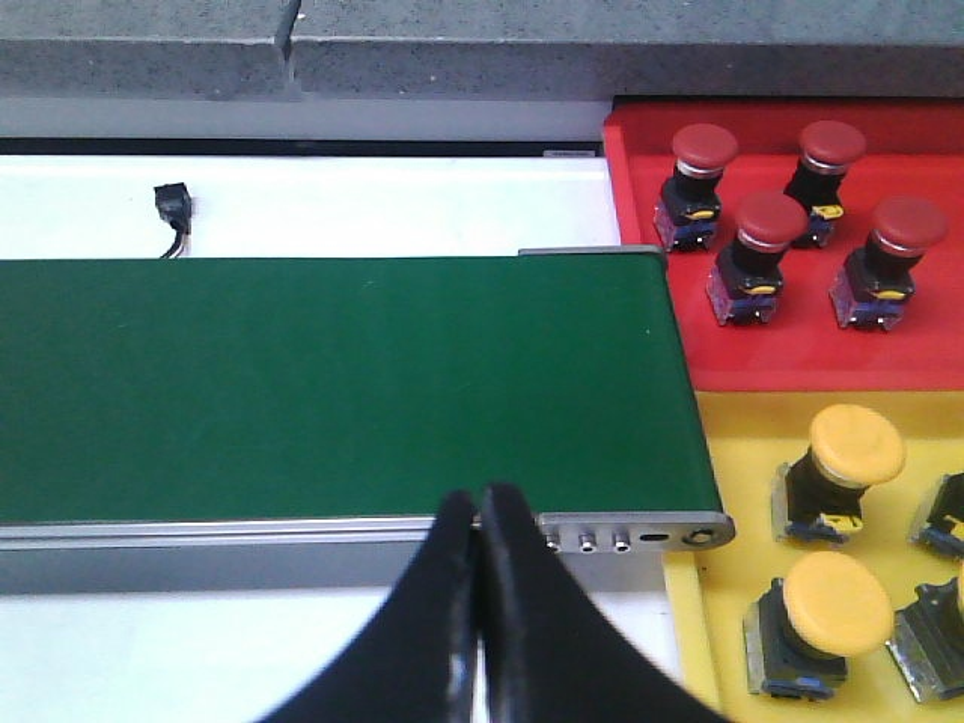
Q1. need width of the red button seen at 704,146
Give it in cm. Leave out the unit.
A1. 3.7

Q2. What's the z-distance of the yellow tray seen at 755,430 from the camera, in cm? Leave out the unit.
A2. 39.5

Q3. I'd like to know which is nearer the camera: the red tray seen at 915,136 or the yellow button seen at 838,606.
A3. yellow button

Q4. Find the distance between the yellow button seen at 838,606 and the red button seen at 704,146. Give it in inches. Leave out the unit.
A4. 10.4

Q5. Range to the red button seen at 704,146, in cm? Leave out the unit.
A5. 43.2

